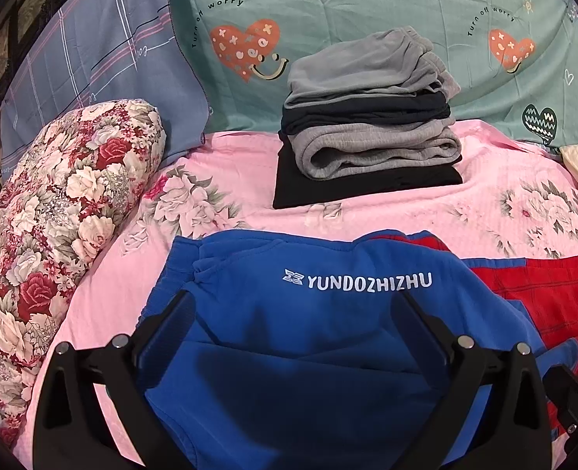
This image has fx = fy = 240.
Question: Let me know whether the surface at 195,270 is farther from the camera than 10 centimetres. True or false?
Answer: true

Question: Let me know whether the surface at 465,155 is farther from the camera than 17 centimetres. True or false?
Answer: true

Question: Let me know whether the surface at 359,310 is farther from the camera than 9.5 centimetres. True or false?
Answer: true

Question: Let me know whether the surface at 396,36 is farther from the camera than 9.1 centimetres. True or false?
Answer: true

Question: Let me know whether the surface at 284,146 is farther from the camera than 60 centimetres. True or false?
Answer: false

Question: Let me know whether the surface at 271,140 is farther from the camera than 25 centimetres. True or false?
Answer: true

